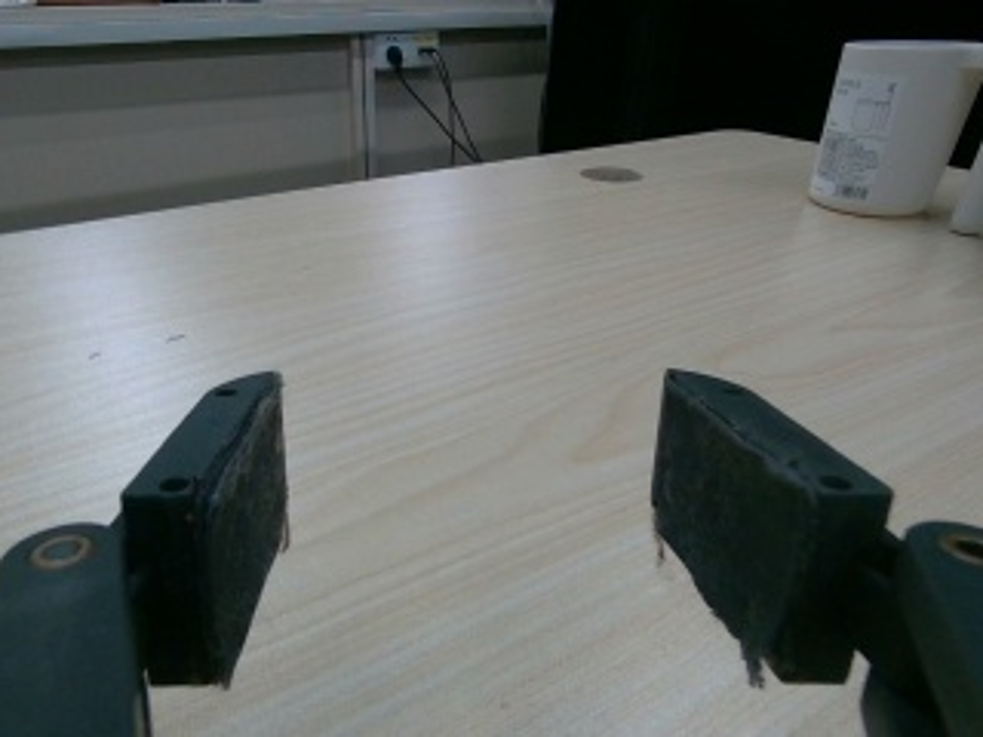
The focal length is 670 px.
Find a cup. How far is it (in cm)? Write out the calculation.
Position in the image: (907, 84)
Edges: (923, 210), (953, 43)
Size in the image = √((953 − 923)² + (210 − 43)²) = 170 px
Actual size ≈ 9.6 cm
Distance from the camera = focal length × actual size ÷ size in the image = 670 × 9.6 ÷ 170 = 37.8 cm
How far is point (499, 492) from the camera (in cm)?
19.9
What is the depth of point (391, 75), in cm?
162.3
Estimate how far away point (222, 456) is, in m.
0.08
